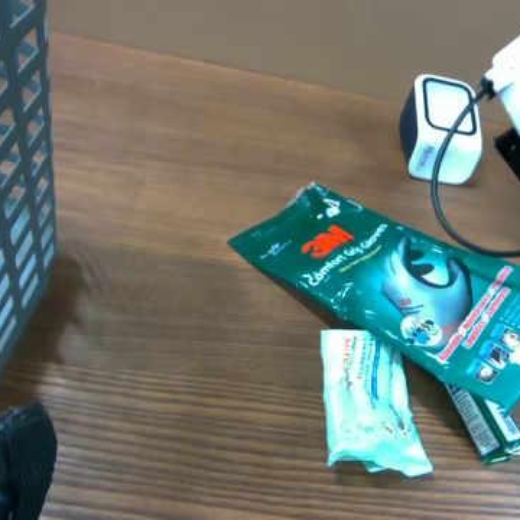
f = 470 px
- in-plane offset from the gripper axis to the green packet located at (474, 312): right 14 centimetres; down 13 centimetres
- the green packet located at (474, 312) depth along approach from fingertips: 25 centimetres
